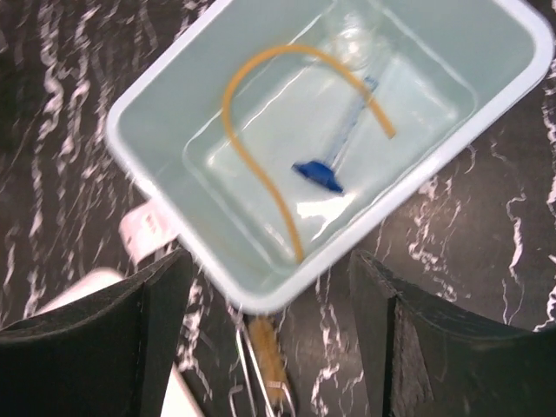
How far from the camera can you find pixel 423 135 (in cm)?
39.1

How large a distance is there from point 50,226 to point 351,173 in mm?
385

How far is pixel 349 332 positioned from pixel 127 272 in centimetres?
27.2

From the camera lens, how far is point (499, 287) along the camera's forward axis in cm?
36.8

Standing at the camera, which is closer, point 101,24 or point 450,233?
point 450,233

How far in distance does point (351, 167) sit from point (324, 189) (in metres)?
0.038

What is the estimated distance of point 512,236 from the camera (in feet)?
1.210

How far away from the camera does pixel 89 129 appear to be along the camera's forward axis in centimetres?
48.6

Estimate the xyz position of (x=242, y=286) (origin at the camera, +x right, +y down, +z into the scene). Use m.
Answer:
(-0.026, 0.058, 0.282)

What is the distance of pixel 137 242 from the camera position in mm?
446

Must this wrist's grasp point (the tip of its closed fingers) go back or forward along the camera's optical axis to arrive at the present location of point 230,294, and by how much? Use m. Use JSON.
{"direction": "forward", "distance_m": 0.129}

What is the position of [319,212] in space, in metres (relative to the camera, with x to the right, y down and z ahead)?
(0.045, 0.004, 0.410)

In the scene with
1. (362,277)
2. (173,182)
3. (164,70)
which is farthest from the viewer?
(173,182)

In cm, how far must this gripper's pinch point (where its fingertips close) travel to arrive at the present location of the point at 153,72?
22.7

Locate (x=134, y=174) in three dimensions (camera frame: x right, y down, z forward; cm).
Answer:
(-11.5, -2.7, 30.3)

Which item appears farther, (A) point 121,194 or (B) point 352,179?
(A) point 121,194

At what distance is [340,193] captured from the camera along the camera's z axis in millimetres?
406

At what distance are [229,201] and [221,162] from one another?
0.150 ft

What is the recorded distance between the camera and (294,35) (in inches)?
16.01

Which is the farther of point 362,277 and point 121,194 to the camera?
point 121,194

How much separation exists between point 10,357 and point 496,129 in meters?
0.431

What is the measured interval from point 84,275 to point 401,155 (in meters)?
0.403

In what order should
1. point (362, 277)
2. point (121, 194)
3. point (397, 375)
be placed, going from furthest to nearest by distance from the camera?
point (121, 194), point (362, 277), point (397, 375)

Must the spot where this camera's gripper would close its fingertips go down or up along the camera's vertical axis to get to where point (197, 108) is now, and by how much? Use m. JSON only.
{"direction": "up", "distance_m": 0.118}

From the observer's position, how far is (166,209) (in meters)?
0.293

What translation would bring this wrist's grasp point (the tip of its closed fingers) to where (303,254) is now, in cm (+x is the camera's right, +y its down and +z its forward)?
(3.2, 3.2, 26.2)

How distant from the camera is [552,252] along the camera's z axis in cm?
36.0
